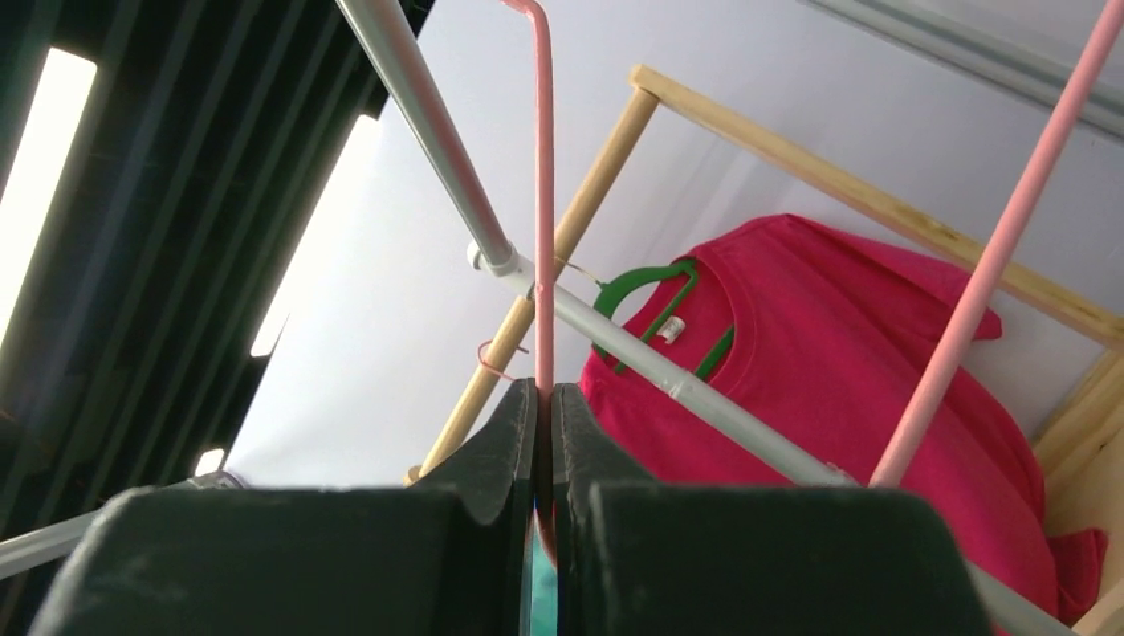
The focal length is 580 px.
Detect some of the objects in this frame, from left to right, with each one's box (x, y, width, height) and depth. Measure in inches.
- wooden frame: [404, 65, 720, 571], 22.0 in
- red shirt: [581, 215, 523, 405], 21.7 in
- green clothes hanger: [594, 258, 140, 122], 23.1 in

